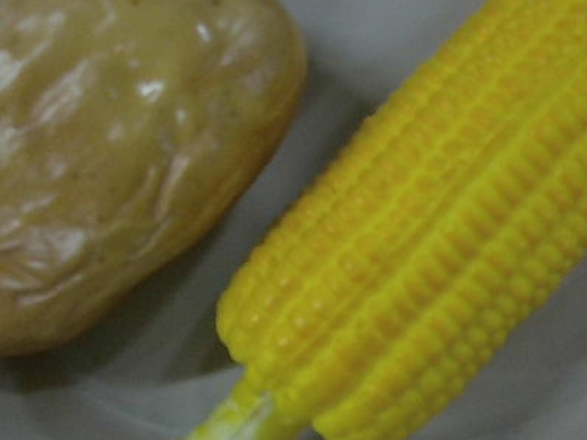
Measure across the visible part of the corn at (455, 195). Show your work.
Physical span ≈ 5.0 cm
Opposite edges: (367, 118), (558, 286)
Apparent span = sqrt((558 - 367)^2 + (286 - 118)^2) = 254 px
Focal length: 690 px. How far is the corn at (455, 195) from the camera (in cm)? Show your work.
Depth = focal length * physical span / apparent span = 690 * 5.0 / 254 = 13.6 cm
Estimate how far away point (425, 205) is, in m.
0.126
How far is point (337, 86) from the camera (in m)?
0.163
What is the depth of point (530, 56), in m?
0.129
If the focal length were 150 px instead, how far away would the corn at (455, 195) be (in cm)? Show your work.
Depth = focal length * physical span / apparent span = 150 * 5.0 / 254 = 3.0 cm
